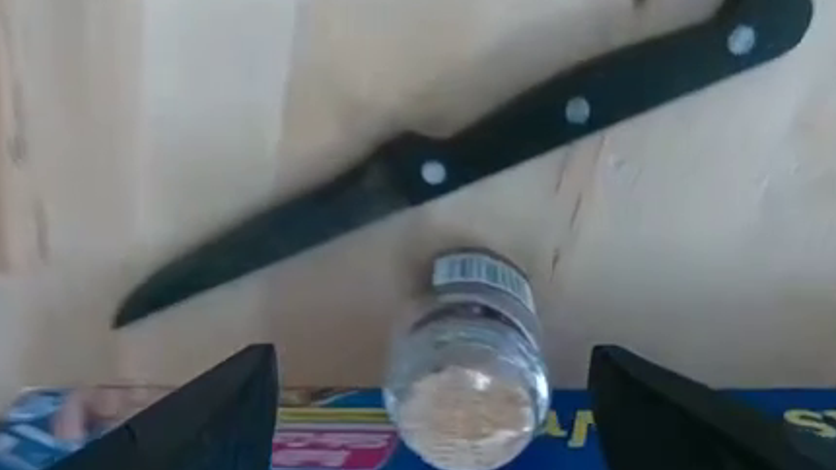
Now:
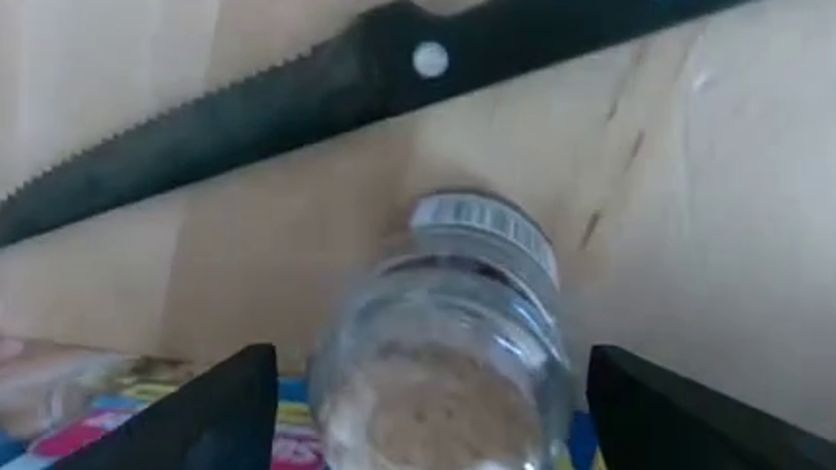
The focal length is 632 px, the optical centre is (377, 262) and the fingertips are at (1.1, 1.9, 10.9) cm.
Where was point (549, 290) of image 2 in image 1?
[527, 316]
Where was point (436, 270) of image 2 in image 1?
[455, 316]
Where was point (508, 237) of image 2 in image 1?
[498, 285]
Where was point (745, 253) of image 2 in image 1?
[659, 268]
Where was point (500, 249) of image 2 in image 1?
[494, 295]
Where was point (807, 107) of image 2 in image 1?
[684, 173]
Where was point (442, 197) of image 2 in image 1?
[451, 257]
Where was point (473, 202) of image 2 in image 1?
[472, 260]
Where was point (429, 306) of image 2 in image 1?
[454, 339]
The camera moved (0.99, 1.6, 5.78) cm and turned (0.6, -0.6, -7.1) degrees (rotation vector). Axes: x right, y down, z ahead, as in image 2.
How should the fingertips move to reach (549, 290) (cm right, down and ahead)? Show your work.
In image 1: (527, 316)
Lens distortion: small
Corrected for the turn = (527, 316) rotated by (-0.6, 0.6, 7.1) degrees = (526, 341)
Parallax in y = 341 - 290 = 51 px
Pixels from centre = 341 - 262 = 79 px
Depth = (focal length * move down - pixels from centre * move ahead) / parallax = (632 * 1.6 - 79 * 5.78) / 51 = (1011.2 - 456.62) / 51 = 554.58 / 51 = 10.9 cm
Right of the camera = (x - centre x) * depth / focal length = (549 - 377) * 10.9 / 632 = 3.0 cm
Down from the camera = (y - centre y) * depth / focal length = (290 - 262) * 10.9 / 632 = 0.5 cm
Offset = (right, down, depth) - fingertips = (3.0, 0.5, 10.9) - (1.1, 1.9, 10.9) = (1.9, -1.4, 0.0) cm
Is that point where the fingertips would close? maybe
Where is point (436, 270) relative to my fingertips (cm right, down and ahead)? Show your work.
In image 1: (455, 316)
Lens distortion: small
Corrected for the turn = (455, 316) rotated by (-0.6, 0.6, 7.1) degrees = (454, 332)
Parallax in y = 332 - 270 = 62 px
Pixels from centre = 332 - 262 = 70 px
Depth = (focal length * move down - pixels from centre * move ahead) / parallax = (632 * 1.6 - 70 * 5.78) / 62 = (1011.2 - 404.6) / 62 = 606.6 / 62 = 9.8 cm
Right of the camera = (x - centre x) * depth / focal length = (436 - 377) * 9.8 / 632 = 0.9 cm
Down from the camera = (y - centre y) * depth / focal length = (270 - 262) * 9.8 / 632 = 0.1 cm
Offset = (right, down, depth) - fingertips = (0.9, 0.1, 9.8) - (1.1, 1.9, 10.9) = (-0.2, -1.8, -1.1) cm
Is that point where the fingertips would close? no
